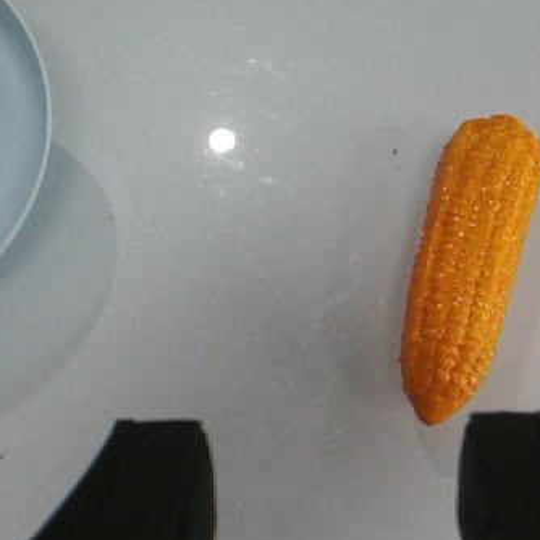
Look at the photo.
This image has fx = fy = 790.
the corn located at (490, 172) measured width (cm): 4
